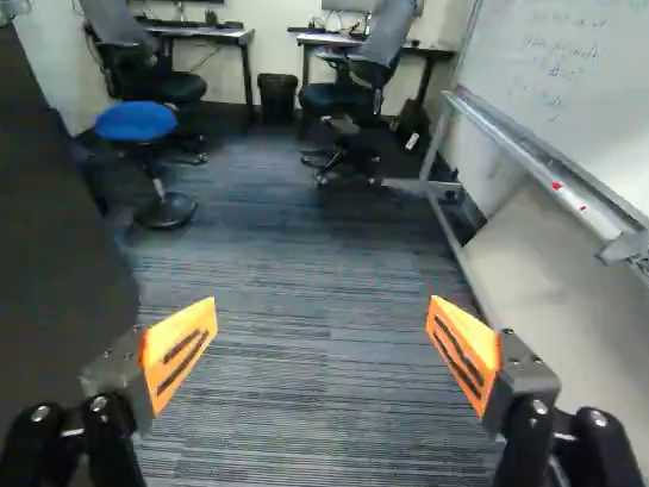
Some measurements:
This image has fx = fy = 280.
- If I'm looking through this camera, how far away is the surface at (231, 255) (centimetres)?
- The depth is 142.5 centimetres.
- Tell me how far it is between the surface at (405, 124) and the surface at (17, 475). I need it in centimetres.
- Straight line: 292.5 centimetres.
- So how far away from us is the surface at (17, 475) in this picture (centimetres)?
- Close to 7.6 centimetres.
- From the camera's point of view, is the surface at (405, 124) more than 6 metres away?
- no
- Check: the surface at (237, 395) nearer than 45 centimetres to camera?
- no
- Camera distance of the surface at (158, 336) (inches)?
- Close to 5.3 inches.
